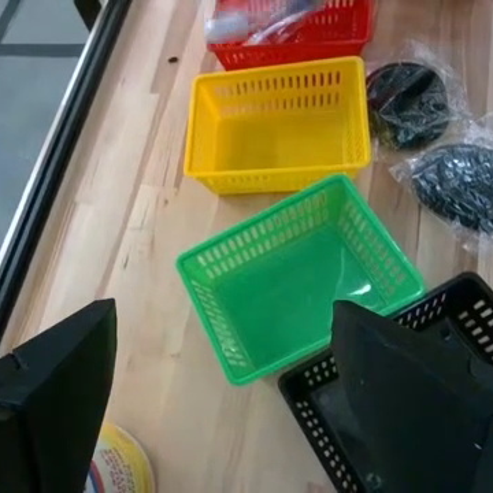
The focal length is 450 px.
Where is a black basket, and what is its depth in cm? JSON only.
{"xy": [463, 303], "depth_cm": 31.5}
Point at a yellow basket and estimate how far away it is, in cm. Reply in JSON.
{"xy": [278, 117], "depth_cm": 44.4}
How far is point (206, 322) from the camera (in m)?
0.331
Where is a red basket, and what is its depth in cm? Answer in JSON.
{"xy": [317, 45], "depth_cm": 40.2}
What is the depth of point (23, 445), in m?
0.060
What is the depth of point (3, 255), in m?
0.465
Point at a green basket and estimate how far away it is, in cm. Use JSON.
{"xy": [311, 254], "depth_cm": 38.6}
